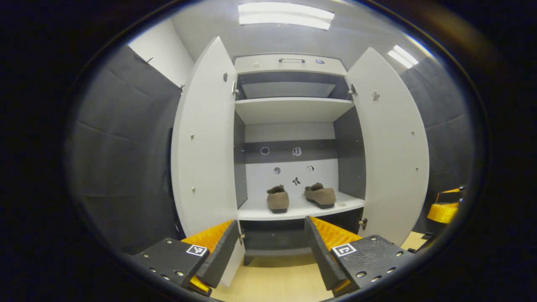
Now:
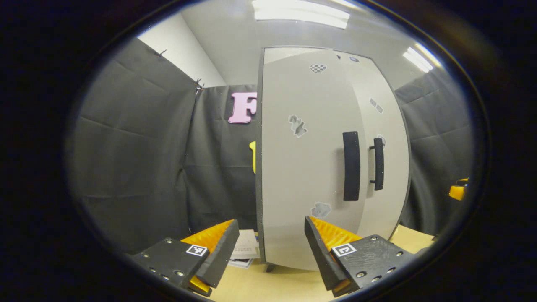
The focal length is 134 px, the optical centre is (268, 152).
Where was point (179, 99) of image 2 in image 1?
[164, 105]
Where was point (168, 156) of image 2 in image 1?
[154, 159]
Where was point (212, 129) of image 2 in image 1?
hidden
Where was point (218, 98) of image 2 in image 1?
hidden
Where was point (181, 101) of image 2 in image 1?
[166, 107]
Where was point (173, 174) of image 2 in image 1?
[159, 176]
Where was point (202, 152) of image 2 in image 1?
hidden
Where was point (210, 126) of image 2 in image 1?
hidden
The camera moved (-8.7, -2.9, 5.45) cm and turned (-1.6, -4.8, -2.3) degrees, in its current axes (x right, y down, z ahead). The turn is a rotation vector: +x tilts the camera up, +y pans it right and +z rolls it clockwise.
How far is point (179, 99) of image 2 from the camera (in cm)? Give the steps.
In image 1: (164, 105)
Lens distortion: too large to triangulate
Estimated depth ~ 85.4 cm
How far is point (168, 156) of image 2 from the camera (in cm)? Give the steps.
In image 1: (154, 159)
Lens distortion: too large to triangulate
Estimated depth ~ 74.6 cm
